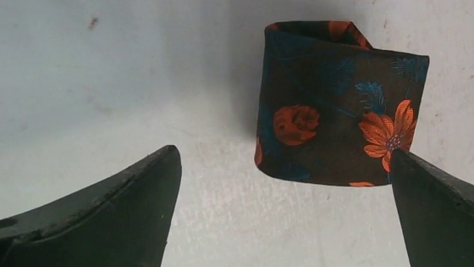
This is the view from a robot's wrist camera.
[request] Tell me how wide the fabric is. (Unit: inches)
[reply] 3.2
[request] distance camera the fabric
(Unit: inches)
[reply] 6.7
